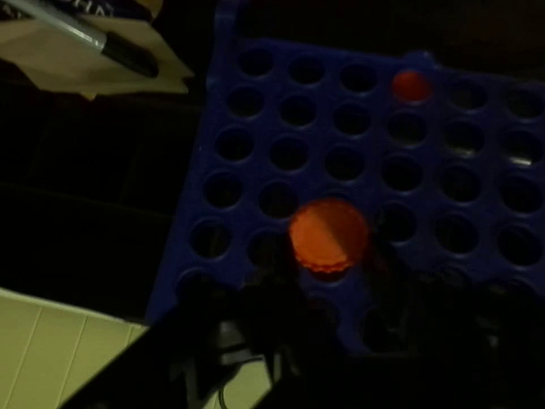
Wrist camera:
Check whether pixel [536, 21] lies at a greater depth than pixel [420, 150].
yes
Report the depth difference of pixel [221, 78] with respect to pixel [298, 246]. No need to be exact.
3 in
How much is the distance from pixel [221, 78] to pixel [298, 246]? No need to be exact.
5 in
